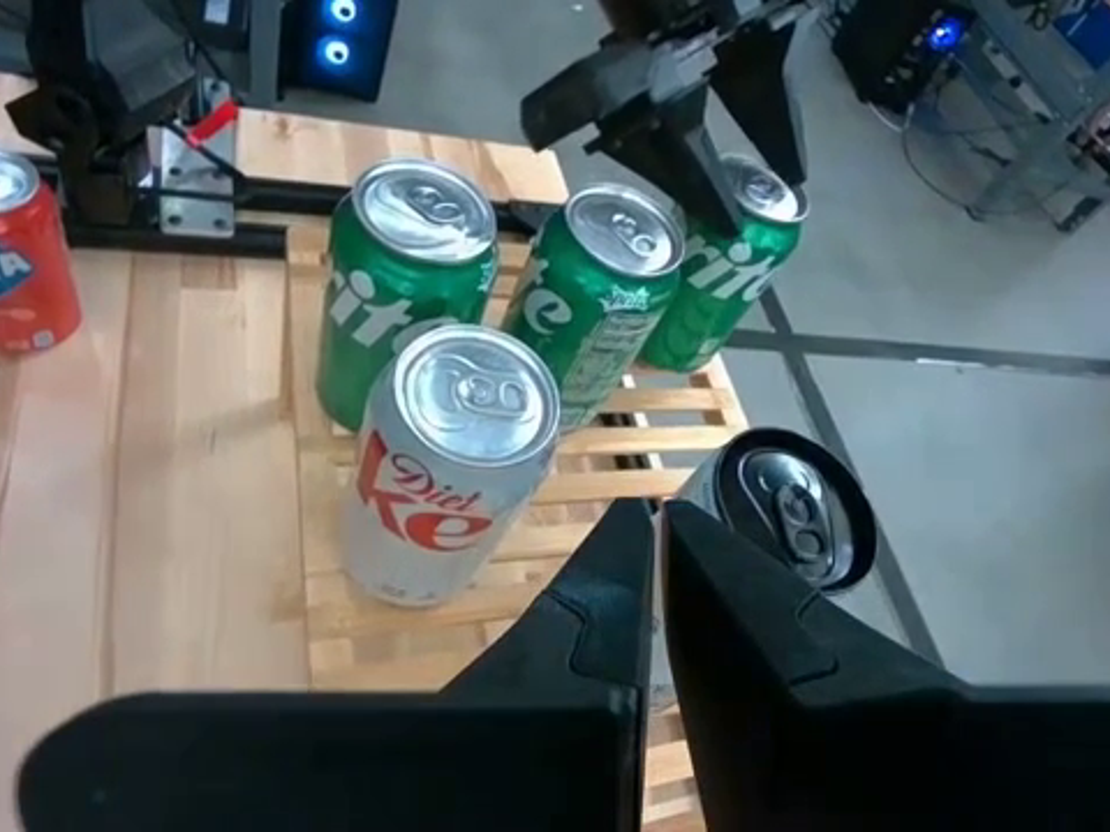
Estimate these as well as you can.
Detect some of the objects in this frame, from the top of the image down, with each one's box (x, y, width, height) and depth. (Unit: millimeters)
1. green soda can: [314, 159, 183, 273], 263 mm
2. green soda can: [502, 185, 180, 245], 303 mm
3. wooden slatted rack: [287, 226, 460, 606], 302 mm
4. white soda can: [342, 324, 218, 282], 232 mm
5. black soda can: [675, 428, 204, 166], 219 mm

